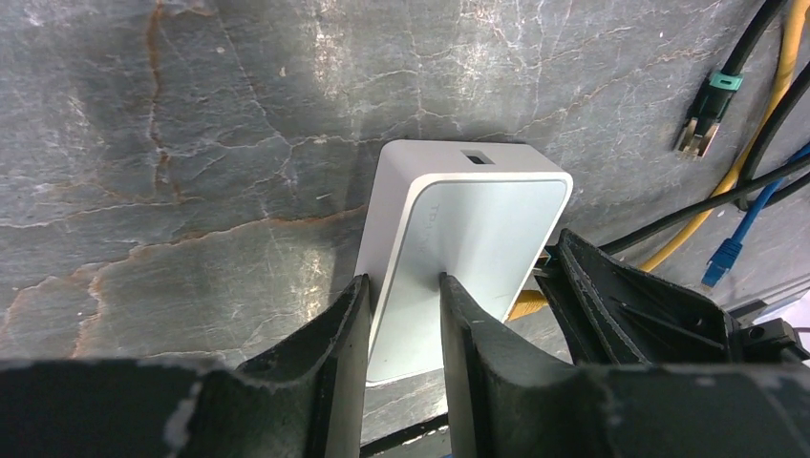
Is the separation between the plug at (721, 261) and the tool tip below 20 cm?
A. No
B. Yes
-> A.
